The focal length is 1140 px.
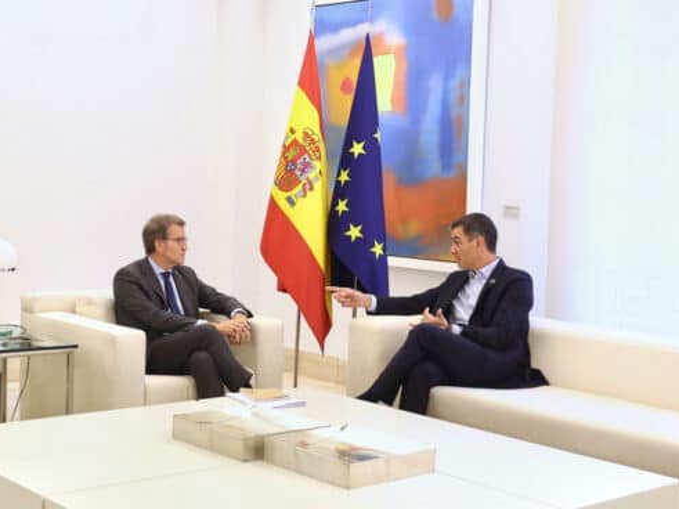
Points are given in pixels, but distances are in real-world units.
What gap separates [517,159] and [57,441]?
3.97 meters

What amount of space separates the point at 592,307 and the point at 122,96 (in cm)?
382

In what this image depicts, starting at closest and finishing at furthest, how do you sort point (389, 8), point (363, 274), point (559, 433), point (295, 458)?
1. point (295, 458)
2. point (559, 433)
3. point (363, 274)
4. point (389, 8)

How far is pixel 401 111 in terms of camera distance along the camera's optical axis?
7.90 meters

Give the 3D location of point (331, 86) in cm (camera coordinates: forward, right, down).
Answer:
(848, -6, -125)

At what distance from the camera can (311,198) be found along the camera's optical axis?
645 centimetres

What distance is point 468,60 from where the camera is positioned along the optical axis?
742cm

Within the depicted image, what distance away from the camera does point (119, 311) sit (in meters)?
6.17

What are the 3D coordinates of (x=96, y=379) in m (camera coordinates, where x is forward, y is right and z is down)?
(5.67, -1.22, 0.63)

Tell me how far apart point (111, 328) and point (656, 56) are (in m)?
3.37

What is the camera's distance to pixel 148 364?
6041 mm

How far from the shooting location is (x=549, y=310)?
7049 mm

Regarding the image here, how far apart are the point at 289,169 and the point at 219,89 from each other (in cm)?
270

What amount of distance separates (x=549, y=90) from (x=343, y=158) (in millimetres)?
1406

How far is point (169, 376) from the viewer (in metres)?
5.88

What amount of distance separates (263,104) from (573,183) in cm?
302

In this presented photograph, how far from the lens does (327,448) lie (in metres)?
3.75

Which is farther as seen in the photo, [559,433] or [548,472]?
[559,433]

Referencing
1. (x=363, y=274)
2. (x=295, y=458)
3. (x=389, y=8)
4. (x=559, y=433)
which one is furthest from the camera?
(x=389, y=8)

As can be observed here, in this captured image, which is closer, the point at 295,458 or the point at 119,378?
the point at 295,458

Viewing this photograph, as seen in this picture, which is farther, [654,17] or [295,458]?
[654,17]

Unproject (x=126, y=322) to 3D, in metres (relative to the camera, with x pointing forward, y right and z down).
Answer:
(6.14, -1.15, 0.37)

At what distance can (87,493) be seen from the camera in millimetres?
3385
